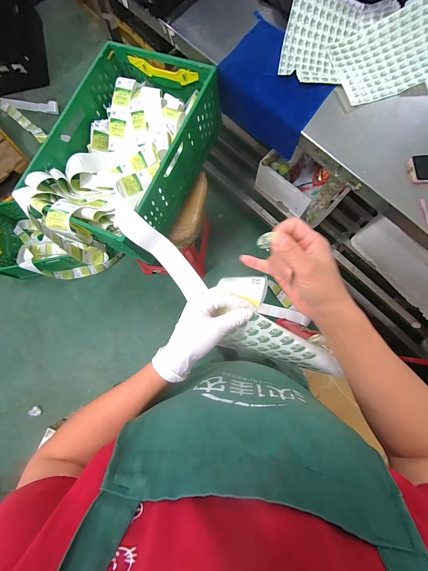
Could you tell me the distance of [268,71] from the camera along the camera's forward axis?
2.234 feet

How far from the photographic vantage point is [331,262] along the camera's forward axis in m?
0.27

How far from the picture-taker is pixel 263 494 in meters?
0.17

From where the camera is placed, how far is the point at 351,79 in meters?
0.67

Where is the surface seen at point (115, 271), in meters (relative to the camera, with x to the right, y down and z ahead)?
(-0.671, -0.093, 1.603)

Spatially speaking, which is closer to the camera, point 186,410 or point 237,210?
point 186,410

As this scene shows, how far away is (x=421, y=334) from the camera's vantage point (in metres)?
1.09

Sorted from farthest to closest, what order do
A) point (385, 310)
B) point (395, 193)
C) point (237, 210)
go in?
point (237, 210)
point (385, 310)
point (395, 193)

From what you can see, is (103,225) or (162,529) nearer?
(162,529)

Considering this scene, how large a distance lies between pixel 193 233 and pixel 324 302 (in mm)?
666

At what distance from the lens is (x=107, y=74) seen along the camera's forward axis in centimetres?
82.4

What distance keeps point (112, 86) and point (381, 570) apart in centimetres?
123.6

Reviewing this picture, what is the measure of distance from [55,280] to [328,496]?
1.85 m

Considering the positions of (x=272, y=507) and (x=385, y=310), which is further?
(x=385, y=310)

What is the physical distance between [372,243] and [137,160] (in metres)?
1.08

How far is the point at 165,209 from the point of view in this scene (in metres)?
0.76

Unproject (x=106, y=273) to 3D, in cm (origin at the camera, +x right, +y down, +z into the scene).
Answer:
(-72.7, -8.0, 158.6)

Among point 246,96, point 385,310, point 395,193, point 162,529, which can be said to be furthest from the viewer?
point 385,310

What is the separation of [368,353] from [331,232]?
3.693ft

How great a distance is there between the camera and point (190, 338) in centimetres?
29.9

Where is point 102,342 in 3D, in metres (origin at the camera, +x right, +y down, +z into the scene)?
(-0.757, 0.389, 1.601)

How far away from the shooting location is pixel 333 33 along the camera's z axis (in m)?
0.69

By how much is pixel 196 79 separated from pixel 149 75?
19.3 cm
